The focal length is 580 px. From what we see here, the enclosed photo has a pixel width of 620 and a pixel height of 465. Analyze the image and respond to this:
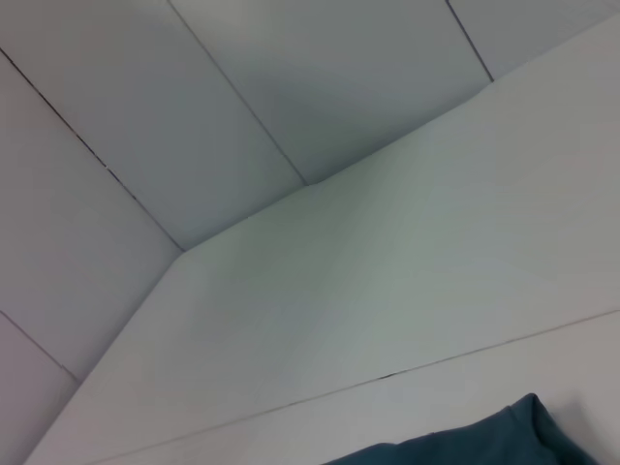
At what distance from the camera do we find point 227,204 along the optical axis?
49.24 inches

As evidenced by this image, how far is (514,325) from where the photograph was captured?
47.6 centimetres

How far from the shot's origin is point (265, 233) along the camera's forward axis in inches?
42.63

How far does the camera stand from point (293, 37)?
39.26 inches

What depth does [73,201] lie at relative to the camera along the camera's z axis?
47.43 inches

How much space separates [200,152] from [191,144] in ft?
0.074

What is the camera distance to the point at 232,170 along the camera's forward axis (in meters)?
1.193

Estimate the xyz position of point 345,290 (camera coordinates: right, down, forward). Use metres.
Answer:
(0.036, 0.067, 0.714)

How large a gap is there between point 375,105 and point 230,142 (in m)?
0.307

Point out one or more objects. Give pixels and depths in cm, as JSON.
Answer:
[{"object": "shirt", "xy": [485, 441], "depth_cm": 37.3}]

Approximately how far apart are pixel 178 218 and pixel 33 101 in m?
0.372

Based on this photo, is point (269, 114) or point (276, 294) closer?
point (276, 294)

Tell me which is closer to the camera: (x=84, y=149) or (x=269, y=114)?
(x=269, y=114)

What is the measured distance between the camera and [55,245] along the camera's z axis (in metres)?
1.146

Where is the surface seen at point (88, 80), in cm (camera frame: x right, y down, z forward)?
(-44.7, -30.4, 116.8)

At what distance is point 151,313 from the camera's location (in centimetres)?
114.4

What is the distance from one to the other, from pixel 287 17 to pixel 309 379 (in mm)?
634

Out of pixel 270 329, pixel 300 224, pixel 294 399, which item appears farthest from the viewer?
pixel 300 224
